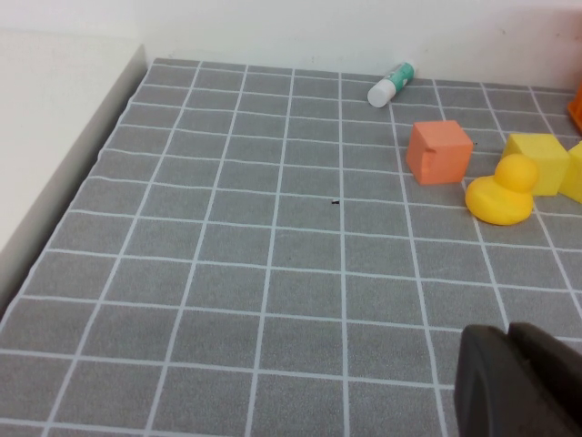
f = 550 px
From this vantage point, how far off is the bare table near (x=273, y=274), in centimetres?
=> Around 36.3 centimetres
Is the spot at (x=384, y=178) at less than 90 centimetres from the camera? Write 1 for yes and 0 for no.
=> 1
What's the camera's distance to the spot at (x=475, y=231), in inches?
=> Around 15.9 inches
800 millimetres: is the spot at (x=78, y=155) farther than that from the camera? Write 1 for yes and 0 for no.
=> 0
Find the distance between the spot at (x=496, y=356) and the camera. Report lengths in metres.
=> Around 0.095 metres
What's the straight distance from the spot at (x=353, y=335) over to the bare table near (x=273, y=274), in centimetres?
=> Around 6.9 centimetres
